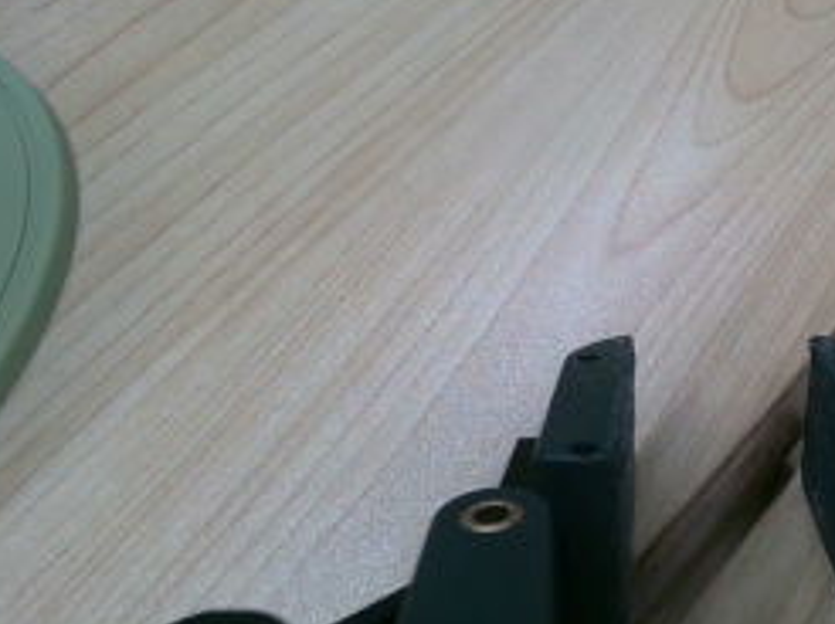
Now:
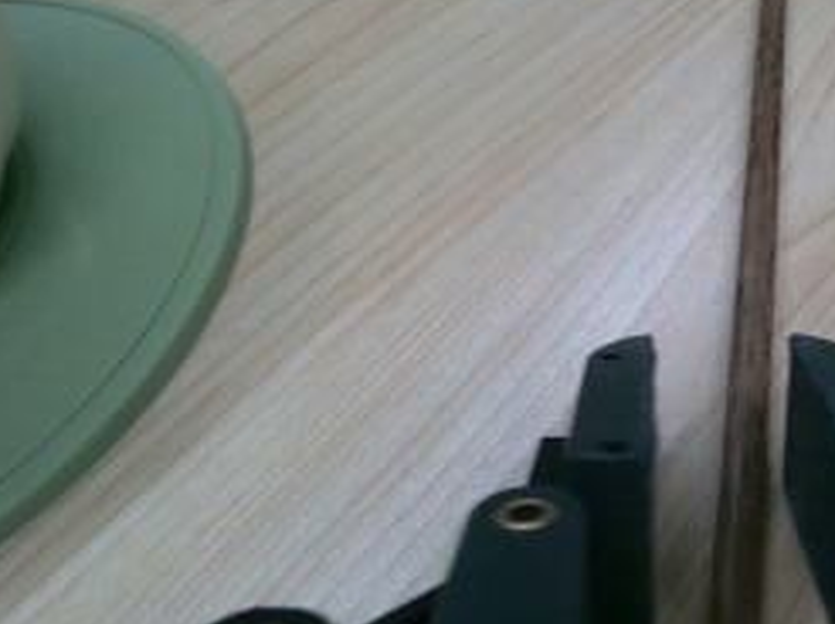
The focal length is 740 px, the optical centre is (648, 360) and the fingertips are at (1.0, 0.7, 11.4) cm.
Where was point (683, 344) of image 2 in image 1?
[535, 351]
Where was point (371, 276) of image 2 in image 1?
[210, 301]
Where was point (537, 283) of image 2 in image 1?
[385, 298]
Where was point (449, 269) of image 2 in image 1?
[293, 289]
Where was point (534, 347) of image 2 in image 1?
[382, 366]
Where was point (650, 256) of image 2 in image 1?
[501, 263]
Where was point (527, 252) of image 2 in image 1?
[375, 267]
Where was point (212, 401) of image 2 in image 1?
[33, 448]
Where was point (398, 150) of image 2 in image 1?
[239, 165]
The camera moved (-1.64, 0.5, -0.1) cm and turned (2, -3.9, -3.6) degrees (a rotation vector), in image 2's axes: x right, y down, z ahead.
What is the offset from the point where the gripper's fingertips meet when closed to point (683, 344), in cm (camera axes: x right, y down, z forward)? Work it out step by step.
In image 1: (535, 351)
Lens distortion: small
With the camera's turn undone = (535, 351) rotated by (-2, 3.9, 3.6) degrees = (586, 371)
Disparity in x = 586 - 683 = -97 px
Pixels from centre = 586 - 648 = -62 px
Depth = (focal length * move right - pixels from centre * move ahead) / disparity = (740 * (-1.64) - (-62) * (-0.1)) / (-97) = (-1213.6 - 6.2) / (-97) = -1219.8 / (-97) = 12.6 cm
Right of the camera = (x - centre x) * depth / focal length = (683 - 648) * 12.6 / 740 = 0.6 cm
Down from the camera = (y - centre y) * depth / focal length = (344 - 360) * 12.6 / 740 = -0.3 cm
Offset = (right, down, depth) - fingertips = (0.6, -0.3, 12.6) - (1.0, 0.7, 11.4) = (-0.4, -1.0, 1.2) cm
Would closing now pinch that exact spot? maybe
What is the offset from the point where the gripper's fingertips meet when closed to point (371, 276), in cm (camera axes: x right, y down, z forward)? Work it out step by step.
In image 1: (210, 301)
Lens distortion: small
With the camera's turn undone = (210, 301) rotated by (-2, 3.9, 3.6) degrees = (280, 304)
Disparity in x = 280 - 371 = -91 px
Pixels from centre = 280 - 648 = -368 px
Depth = (focal length * move right - pixels from centre * move ahead) / disparity = (740 * (-1.64) - (-368) * (-0.1)) / (-91) = (-1213.6 - 36.8) / (-91) = -1250.4 / (-91) = 13.7 cm
Right of the camera = (x - centre x) * depth / focal length = (371 - 648) * 13.7 / 740 = -5.1 cm
Down from the camera = (y - centre y) * depth / focal length = (276 - 360) * 13.7 / 740 = -1.6 cm
Offset = (right, down, depth) - fingertips = (-5.1, -1.6, 13.7) - (1.0, 0.7, 11.4) = (-6.1, -2.3, 2.3) cm
Would closing now pinch that exact spot? no
